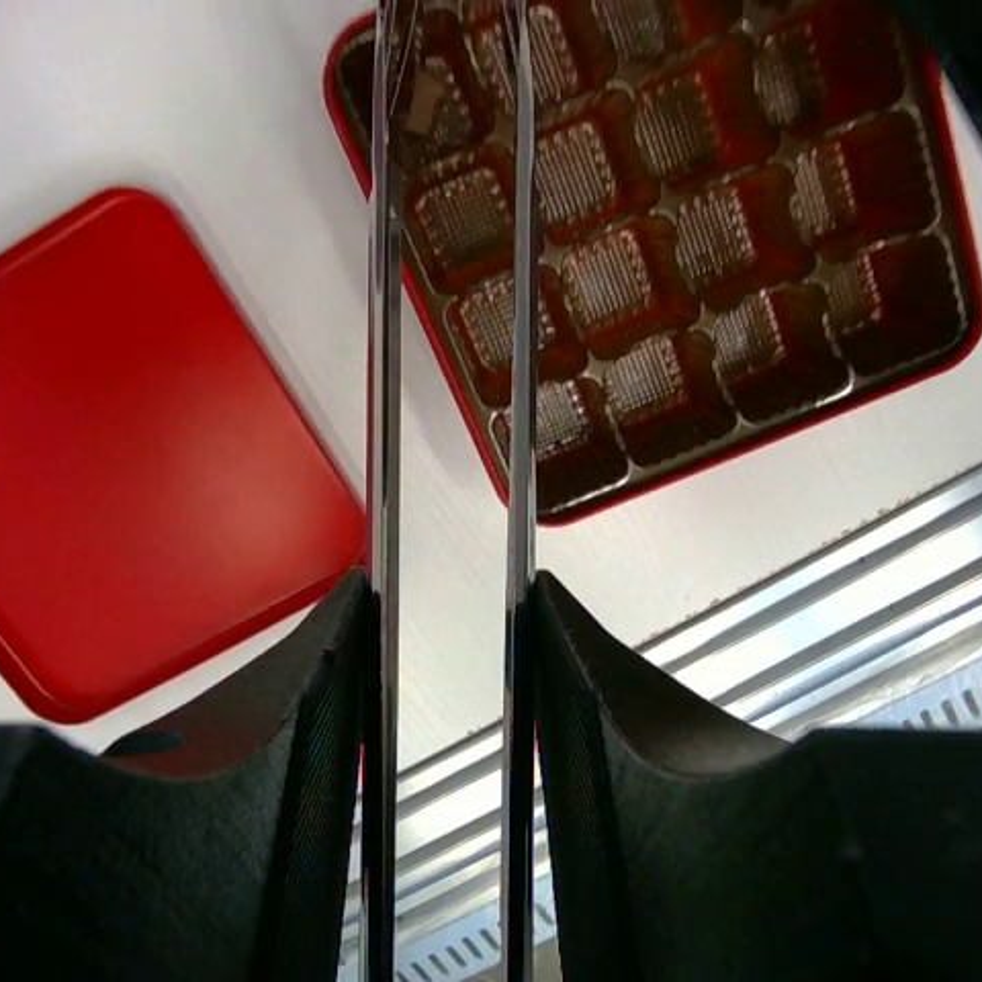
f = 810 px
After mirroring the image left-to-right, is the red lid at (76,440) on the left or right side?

right

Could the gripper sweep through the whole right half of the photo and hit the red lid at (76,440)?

no

